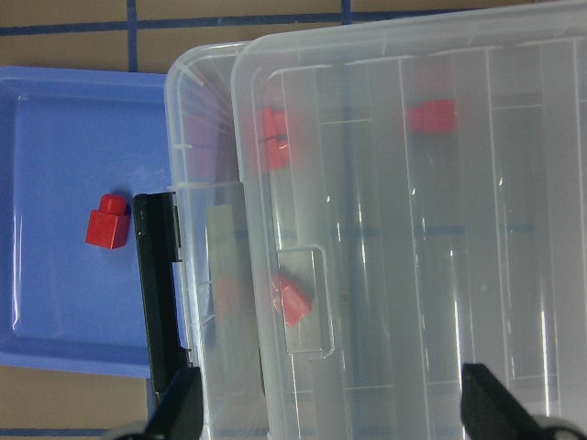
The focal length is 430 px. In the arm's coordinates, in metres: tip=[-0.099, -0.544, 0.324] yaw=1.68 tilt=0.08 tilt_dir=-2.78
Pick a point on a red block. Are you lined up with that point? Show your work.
Red block: at (108, 222)
Spot straight below the gripper: (315, 262)
Gap right in the image ≈ -0.221 m
Gap up in the image ≈ 0.051 m
Image right, in the arm's axes = (cos(yaw), sin(yaw)) = (cos(1.68), sin(1.68)) = (-0.109, 0.994)
Image up, in the arm's axes = (-sin(yaw), cos(yaw)) = (-0.994, -0.109)
Move = gap right · image right + gap up · image up = -0.221 · (-0.109, 0.994) + 0.051 · (-0.994, -0.109) = (-0.027, -0.225) m
Goal = tip + move = (-0.099, -0.544) + (-0.027, -0.225) = (-0.126, -0.769) m
Distance to move = √((-0.027)² + (-0.225)²) = 0.227 m
Lined up (within 0.02 m)? 0.227 ≥ 0.02, so no
